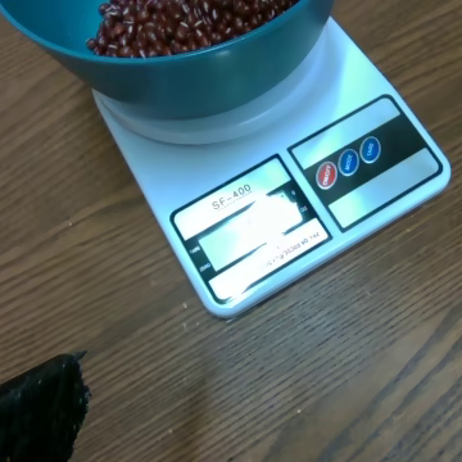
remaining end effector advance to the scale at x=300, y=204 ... 0.135 meters.
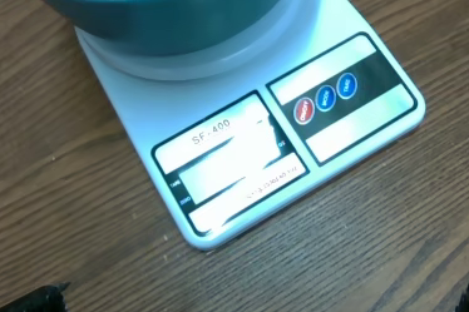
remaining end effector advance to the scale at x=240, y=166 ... 0.126 meters.
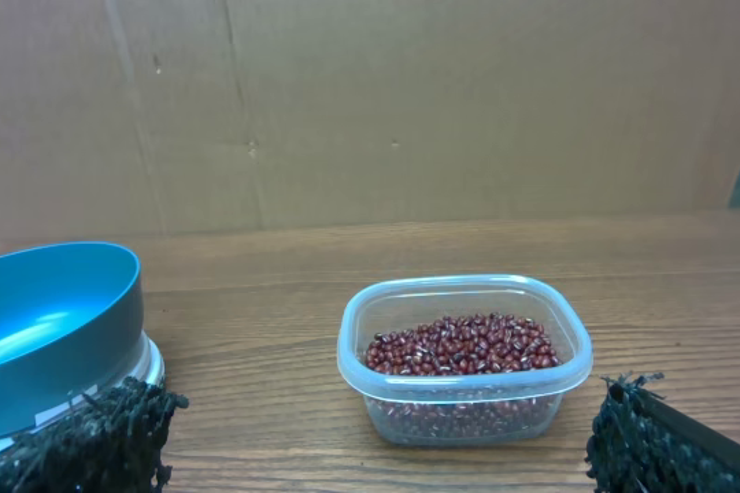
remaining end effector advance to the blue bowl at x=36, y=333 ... 0.221 meters.
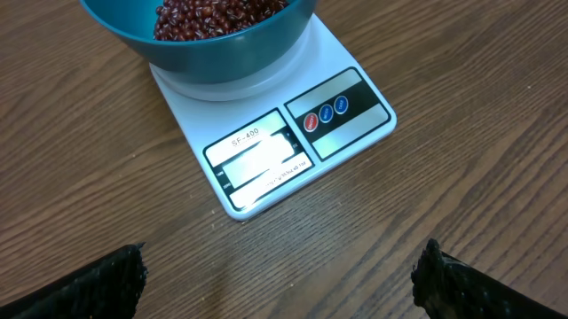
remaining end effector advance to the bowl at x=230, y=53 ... 0.108 meters.
